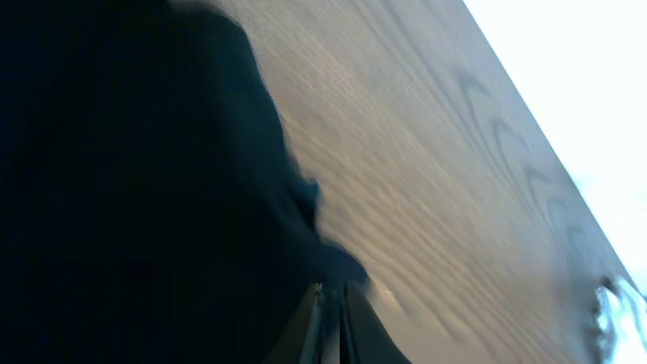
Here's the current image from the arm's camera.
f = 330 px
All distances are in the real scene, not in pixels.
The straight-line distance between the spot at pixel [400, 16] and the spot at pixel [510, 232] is 29.0 centimetres.
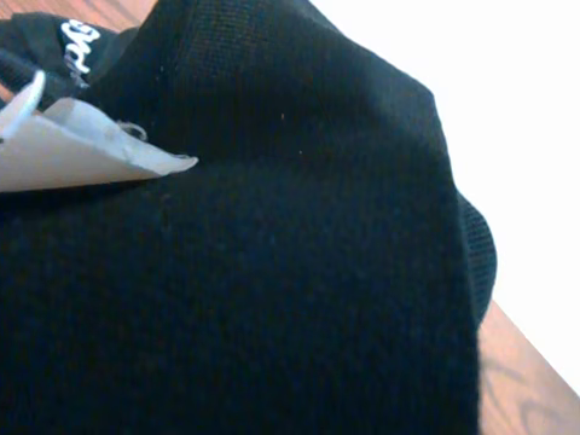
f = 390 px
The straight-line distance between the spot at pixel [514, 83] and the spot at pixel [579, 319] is 32.6 centimetres.
